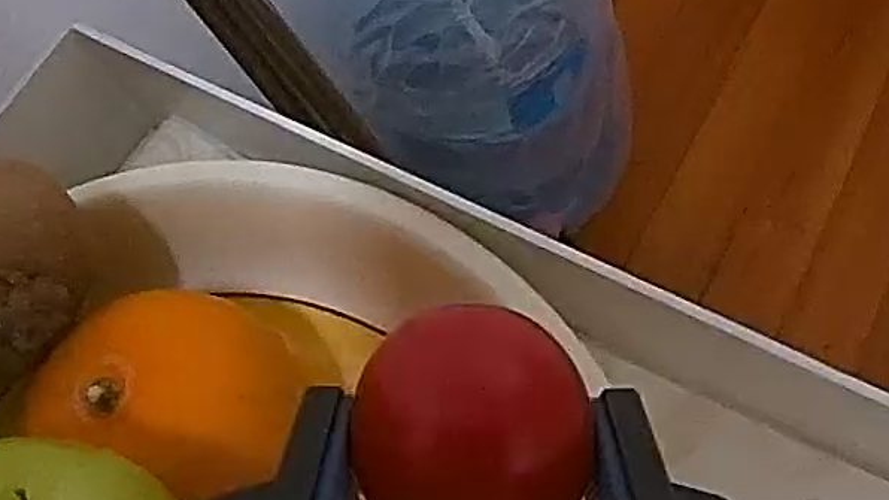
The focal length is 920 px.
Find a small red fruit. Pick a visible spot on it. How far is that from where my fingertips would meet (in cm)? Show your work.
Where the fingertips would meet: at (470, 440), depth: about 12.9 cm
Small red fruit: at (473, 418), depth: about 10.2 cm
Ahead = object depth - fingertip depth = 10.2 - 12.9 = -2.7 cm
Right of the fingertips: about 0.0 cm
Down from the fingertips: about -1.0 cm
Straight-line distance = sqrt(ahead^2 + right^2 + down^2) = sqrt((-2.7)^2 + 0.0^2 + (-1.0)^2) = 2.9 cm
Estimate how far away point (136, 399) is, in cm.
14.5
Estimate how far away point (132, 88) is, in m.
0.224
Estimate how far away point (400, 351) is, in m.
0.110
